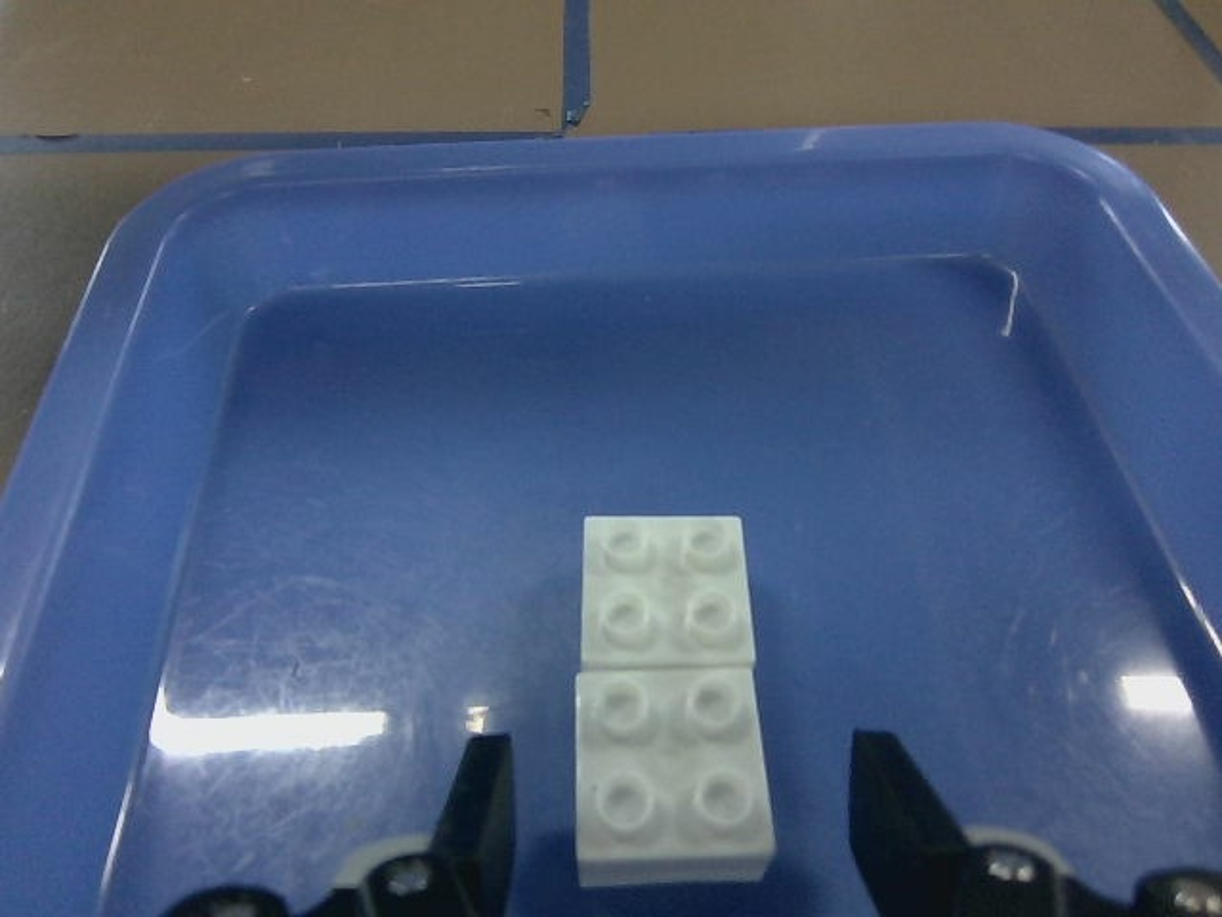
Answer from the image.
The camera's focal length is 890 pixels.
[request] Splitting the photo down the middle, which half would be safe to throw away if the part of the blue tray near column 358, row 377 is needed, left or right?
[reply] Right
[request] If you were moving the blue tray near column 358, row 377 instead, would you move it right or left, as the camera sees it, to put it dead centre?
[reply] Right
